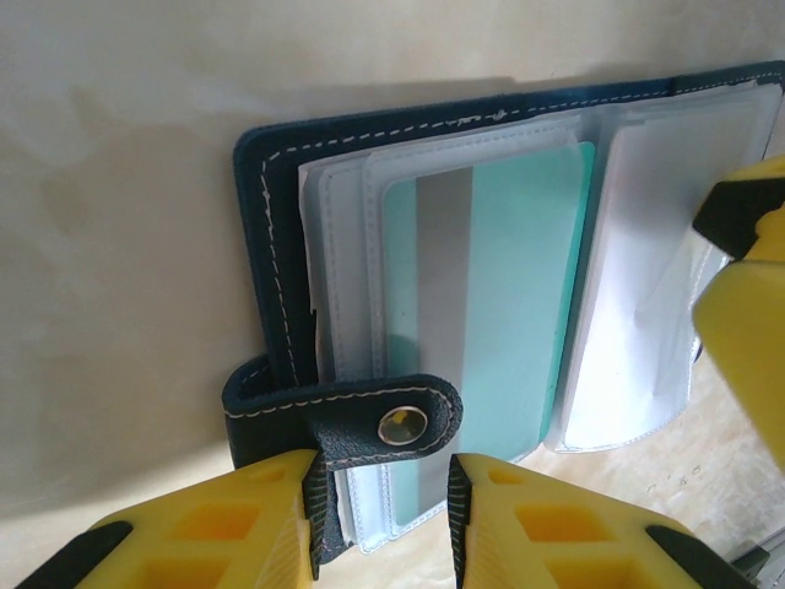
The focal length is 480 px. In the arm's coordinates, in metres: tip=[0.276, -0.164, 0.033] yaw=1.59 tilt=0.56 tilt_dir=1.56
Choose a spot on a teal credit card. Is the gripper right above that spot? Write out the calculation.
Teal credit card: at (515, 295)
Spot straight below the gripper: (381, 466)
Offset right in the picture ≈ 0.038 m
Offset up in the picture ≈ 0.026 m
Picture right, in the arm's axes = (cos(yaw), sin(yaw)) = (cos(1.59), sin(1.59)) = (-0.019, 1.000)
Picture up, in the arm's axes = (-sin(yaw), cos(yaw)) = (-1.000, -0.019)
Move = offset right · picture right + offset up · picture up = 0.038 · (-0.019, 1.000) + 0.026 · (-1.000, -0.019) = (-0.027, 0.038) m
Goal = tip + move = (0.276, -0.164) + (-0.027, 0.038) = (0.249, -0.126) m
Distance to move = √((-0.027)² + 0.038²) = 0.047 m
Lined up (within 0.02 m)? 0.047 ≥ 0.02, so no
